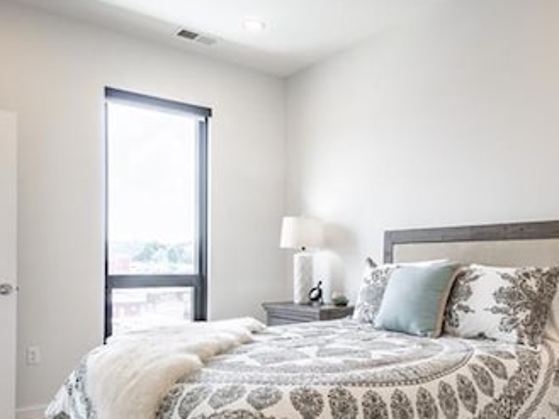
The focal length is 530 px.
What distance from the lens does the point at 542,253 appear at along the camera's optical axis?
257 centimetres

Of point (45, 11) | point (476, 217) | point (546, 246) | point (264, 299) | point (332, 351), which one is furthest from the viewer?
point (264, 299)

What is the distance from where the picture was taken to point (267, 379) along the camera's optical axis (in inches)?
63.2

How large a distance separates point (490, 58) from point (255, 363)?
236cm

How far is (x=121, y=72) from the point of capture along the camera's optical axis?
423 centimetres

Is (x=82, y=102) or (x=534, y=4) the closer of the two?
(x=534, y=4)

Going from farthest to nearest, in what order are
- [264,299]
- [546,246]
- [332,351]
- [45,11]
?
[264,299] → [45,11] → [546,246] → [332,351]

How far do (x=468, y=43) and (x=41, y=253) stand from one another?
3125mm

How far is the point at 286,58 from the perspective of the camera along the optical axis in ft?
14.9

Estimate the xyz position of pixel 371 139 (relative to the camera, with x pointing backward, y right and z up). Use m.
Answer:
(-3.99, 0.70, 0.51)

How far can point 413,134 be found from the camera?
360cm

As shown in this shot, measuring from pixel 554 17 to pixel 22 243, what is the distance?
3.55m

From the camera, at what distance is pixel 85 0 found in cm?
376

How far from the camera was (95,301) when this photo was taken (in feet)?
13.0

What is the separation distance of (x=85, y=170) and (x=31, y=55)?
807 millimetres

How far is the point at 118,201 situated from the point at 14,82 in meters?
1.00

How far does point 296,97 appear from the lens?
192 inches

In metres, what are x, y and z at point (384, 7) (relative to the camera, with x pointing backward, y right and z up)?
(-3.60, 0.72, 1.33)

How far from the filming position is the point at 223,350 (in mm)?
2041

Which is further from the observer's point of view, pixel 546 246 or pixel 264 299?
pixel 264 299

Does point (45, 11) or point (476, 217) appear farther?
point (45, 11)

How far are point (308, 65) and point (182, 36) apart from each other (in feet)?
3.53

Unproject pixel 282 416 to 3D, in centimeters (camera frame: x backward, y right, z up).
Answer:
(-141, 1, -57)
